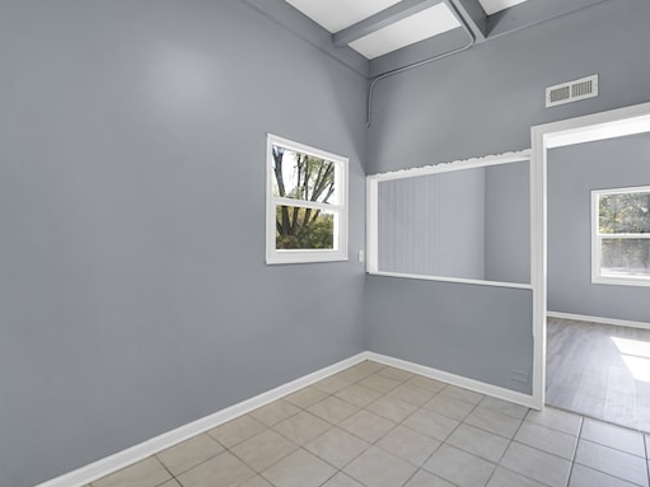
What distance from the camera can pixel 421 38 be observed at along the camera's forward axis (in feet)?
10.3

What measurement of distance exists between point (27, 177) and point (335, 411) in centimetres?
235

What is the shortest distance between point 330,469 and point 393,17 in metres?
3.31

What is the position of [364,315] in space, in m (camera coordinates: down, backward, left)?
(0.80, -3.59, -0.44)

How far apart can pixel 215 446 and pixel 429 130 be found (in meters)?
3.10

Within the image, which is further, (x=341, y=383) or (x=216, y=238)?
(x=341, y=383)

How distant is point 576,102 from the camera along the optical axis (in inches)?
92.3

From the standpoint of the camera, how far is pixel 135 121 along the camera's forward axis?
1.97m

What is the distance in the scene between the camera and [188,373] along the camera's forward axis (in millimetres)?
2180

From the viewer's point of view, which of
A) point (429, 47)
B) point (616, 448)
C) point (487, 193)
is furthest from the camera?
point (487, 193)

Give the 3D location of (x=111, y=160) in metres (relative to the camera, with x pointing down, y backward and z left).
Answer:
(-0.46, -1.88, 1.17)

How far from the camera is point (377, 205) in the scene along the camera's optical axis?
3700 mm

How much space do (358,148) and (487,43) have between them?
1.44 metres

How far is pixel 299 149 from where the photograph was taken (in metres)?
2.92

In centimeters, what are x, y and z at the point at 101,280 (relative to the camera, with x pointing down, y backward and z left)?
(20, -184, 121)

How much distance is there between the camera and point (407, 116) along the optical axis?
331cm

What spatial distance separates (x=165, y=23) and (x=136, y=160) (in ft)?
2.93

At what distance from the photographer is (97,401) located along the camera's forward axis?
1.83 meters

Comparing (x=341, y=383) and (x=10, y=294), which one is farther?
(x=341, y=383)

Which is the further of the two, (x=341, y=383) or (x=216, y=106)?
(x=341, y=383)

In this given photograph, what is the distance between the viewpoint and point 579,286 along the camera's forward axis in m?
5.34

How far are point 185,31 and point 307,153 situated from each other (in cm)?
123

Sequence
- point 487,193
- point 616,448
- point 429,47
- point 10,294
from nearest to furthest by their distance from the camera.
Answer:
1. point 10,294
2. point 616,448
3. point 429,47
4. point 487,193
